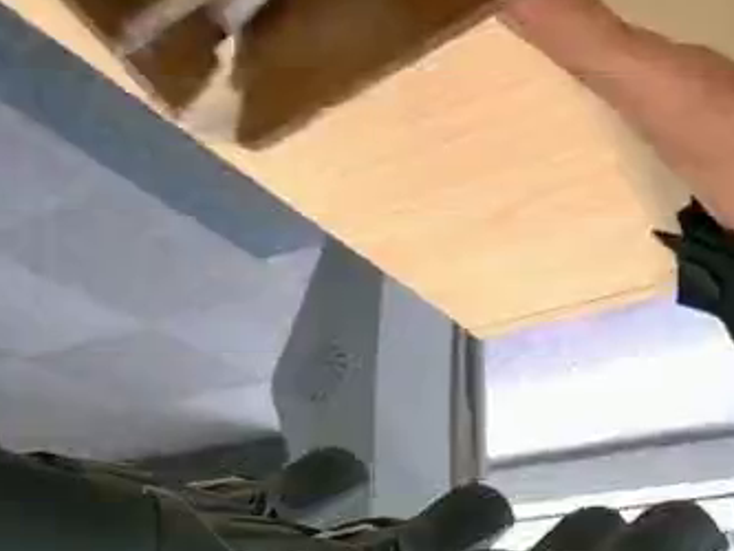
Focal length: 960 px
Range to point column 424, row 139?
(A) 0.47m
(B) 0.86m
A
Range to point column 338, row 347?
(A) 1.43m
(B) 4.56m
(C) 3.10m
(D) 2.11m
A
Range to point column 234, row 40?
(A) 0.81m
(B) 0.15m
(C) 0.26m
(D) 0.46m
C
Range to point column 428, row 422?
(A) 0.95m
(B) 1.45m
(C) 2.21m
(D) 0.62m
B
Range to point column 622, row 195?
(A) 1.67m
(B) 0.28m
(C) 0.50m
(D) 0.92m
C
